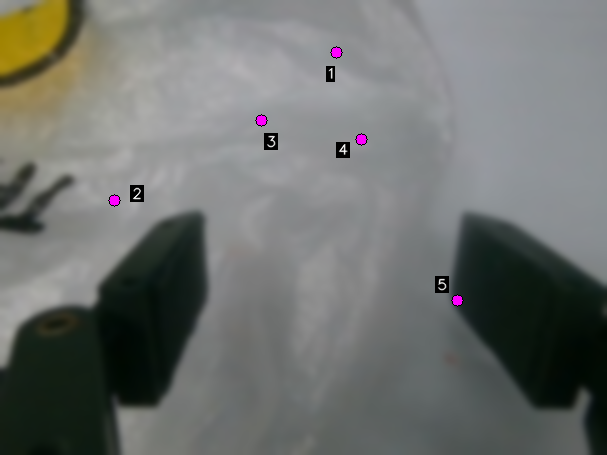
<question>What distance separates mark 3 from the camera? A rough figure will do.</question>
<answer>0.15 m</answer>
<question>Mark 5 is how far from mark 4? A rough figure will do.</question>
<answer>0.06 m</answer>
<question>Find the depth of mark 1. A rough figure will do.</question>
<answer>0.16 m</answer>
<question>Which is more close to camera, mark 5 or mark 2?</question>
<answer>mark 5</answer>
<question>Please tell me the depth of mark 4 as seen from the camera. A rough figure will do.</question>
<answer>0.13 m</answer>
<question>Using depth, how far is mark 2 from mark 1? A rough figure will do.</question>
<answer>0.10 m</answer>
